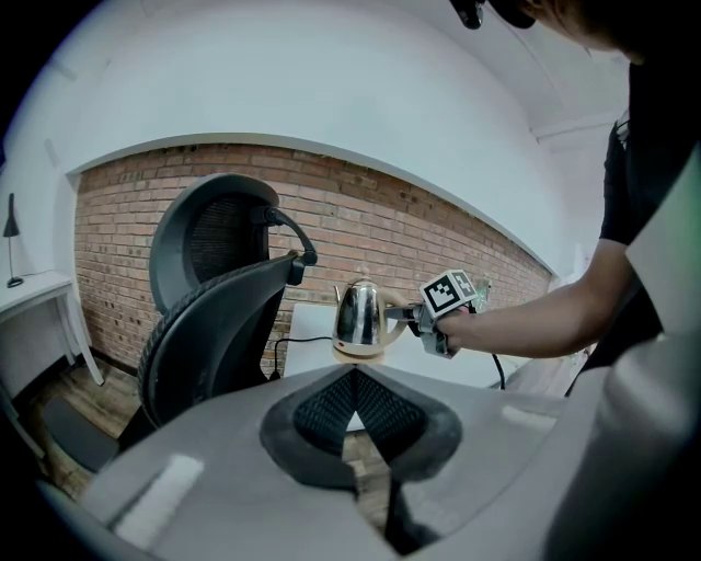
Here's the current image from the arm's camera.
Question: Compare the depth of point (286,175) and the kettle located at (357,311); which is closer to the camera?
Answer: The kettle located at (357,311), it seems.

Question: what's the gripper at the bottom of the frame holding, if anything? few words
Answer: nothing

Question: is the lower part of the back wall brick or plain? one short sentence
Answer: The lower part of the wall is brick.

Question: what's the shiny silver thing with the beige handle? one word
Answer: kettle

